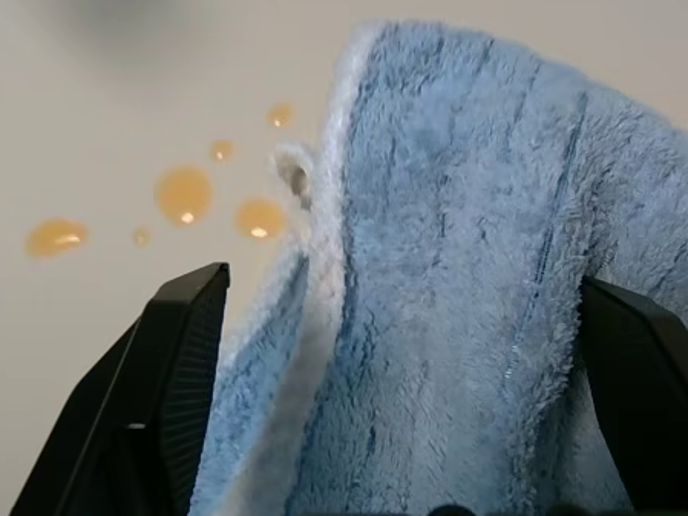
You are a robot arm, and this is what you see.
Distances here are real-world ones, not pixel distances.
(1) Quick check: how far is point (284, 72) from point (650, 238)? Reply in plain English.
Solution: I get 125 millimetres.
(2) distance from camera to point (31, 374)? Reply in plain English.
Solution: Close to 189 millimetres.
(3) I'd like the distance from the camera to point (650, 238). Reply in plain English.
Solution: Estimated at 116 millimetres.
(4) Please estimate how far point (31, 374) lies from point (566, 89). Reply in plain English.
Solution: 171 millimetres or so.
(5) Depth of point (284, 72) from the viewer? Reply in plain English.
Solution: The depth is 195 millimetres.
